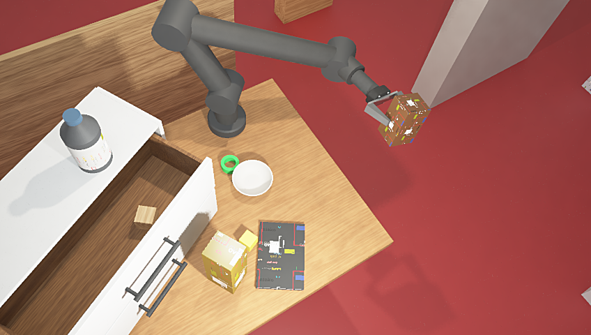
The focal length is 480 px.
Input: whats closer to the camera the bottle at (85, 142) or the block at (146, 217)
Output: The bottle.
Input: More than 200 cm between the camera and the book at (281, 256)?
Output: No.
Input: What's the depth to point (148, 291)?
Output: 107.2 cm.
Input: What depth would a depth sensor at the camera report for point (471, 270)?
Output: 199.1 cm.
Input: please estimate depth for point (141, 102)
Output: 165.1 cm.
